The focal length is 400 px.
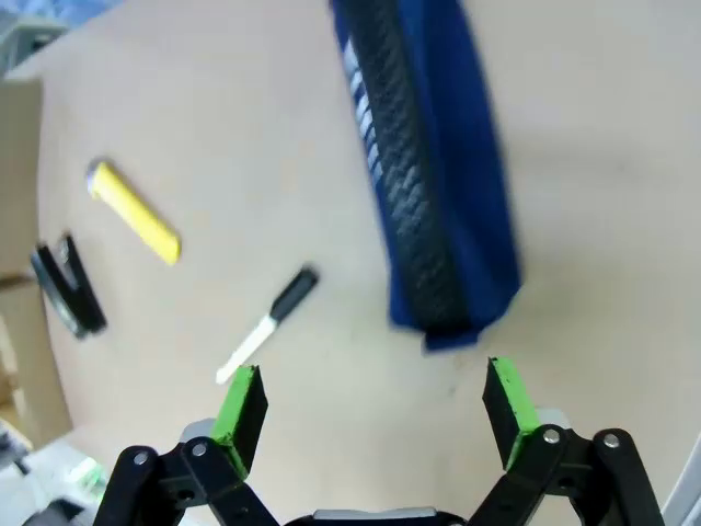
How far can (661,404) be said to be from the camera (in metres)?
0.22

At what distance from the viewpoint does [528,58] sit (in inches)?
8.27

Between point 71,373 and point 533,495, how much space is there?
56.5 centimetres

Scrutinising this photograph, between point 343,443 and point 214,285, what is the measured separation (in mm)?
170

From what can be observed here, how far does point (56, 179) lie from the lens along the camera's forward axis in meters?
0.38

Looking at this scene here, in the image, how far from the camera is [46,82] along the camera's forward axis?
36.5 centimetres

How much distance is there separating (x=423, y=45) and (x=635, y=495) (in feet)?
0.59

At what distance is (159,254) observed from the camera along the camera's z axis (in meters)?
0.34

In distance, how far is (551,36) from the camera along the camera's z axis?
0.20 metres

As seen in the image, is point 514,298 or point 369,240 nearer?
point 514,298

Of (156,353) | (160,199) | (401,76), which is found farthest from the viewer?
(156,353)

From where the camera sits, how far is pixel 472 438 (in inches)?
10.75

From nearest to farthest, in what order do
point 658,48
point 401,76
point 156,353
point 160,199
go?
point 401,76 → point 658,48 → point 160,199 → point 156,353

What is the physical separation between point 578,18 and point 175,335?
416 millimetres

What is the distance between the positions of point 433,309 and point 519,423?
8.9 cm

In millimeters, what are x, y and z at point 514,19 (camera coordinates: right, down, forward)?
(106, -163, 206)

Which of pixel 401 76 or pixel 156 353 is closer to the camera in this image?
pixel 401 76

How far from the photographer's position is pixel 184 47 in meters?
0.29

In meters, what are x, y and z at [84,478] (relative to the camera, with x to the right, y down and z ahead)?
(-0.574, 0.445, 0.645)

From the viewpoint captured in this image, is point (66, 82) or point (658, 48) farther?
point (66, 82)

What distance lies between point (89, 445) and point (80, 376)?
0.433 ft

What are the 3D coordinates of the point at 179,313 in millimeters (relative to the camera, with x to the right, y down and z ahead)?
(-157, 38, 343)

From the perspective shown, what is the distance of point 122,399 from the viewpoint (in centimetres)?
40.6
